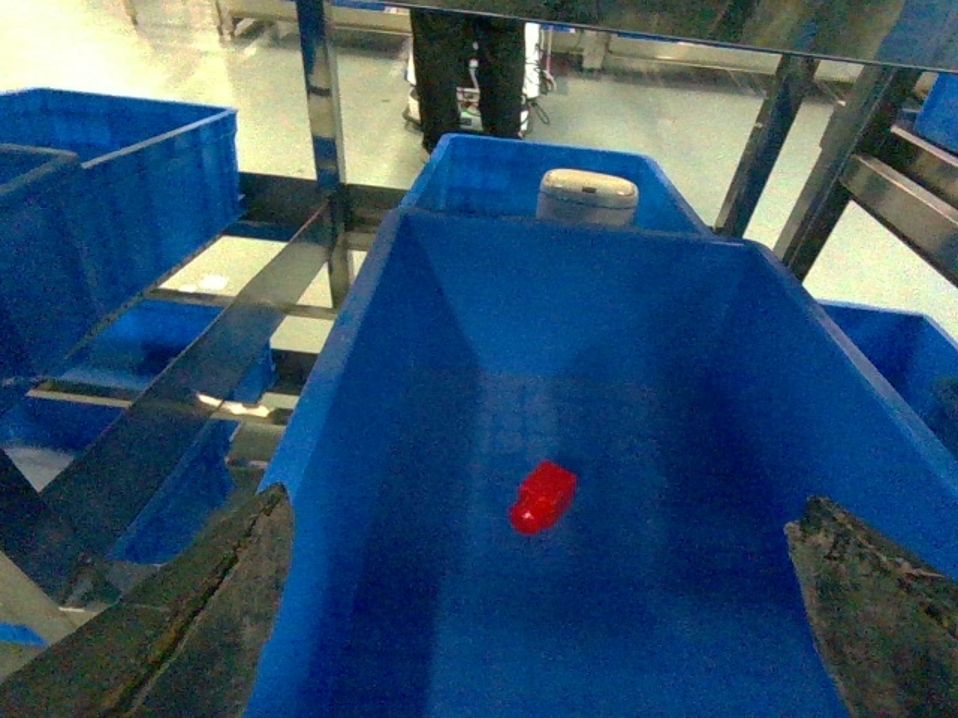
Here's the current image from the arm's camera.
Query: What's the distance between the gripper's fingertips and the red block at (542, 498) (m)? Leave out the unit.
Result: 0.371
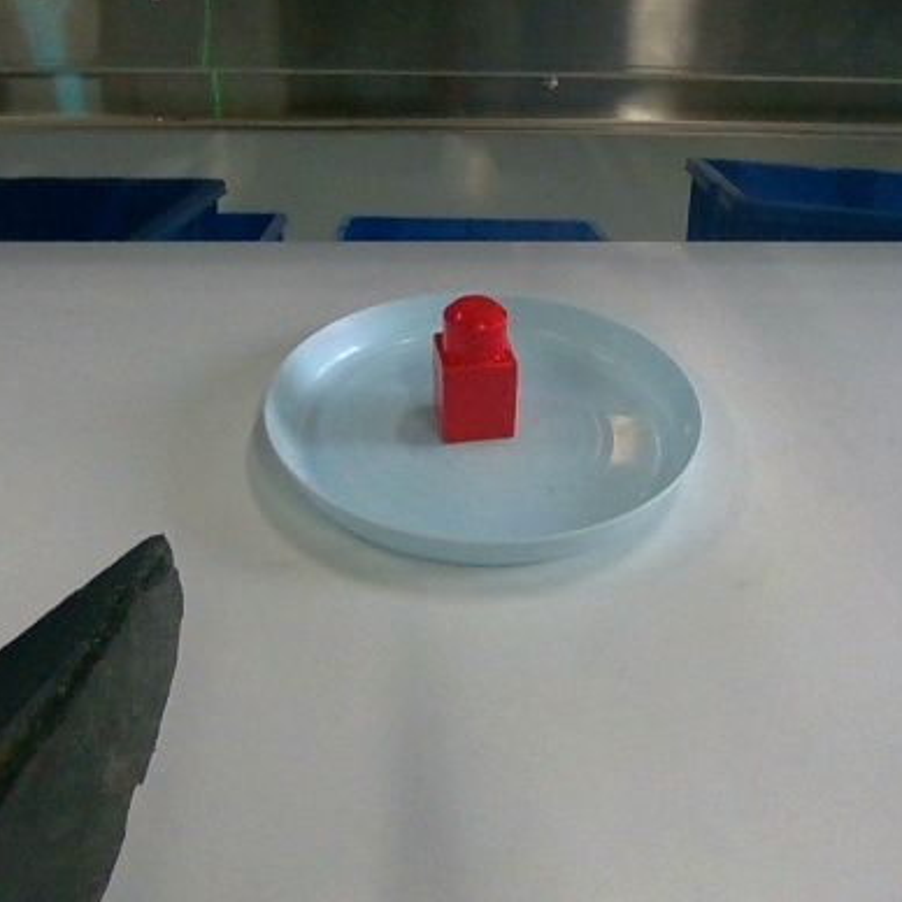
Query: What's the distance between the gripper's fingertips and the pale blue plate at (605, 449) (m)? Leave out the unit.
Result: 0.300
